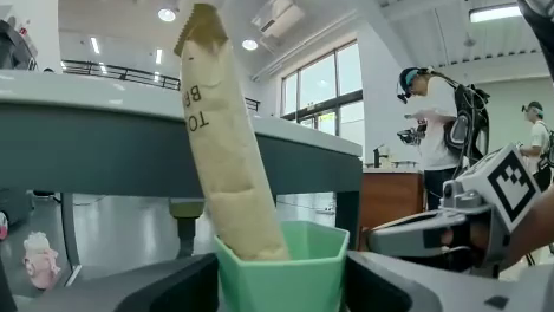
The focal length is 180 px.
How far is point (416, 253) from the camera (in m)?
0.143
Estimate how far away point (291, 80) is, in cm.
628.3
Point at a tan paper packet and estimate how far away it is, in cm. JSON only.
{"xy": [223, 150], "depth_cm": 8.9}
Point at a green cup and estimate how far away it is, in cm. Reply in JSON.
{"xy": [281, 311], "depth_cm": 7.9}
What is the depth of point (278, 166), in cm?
25.2
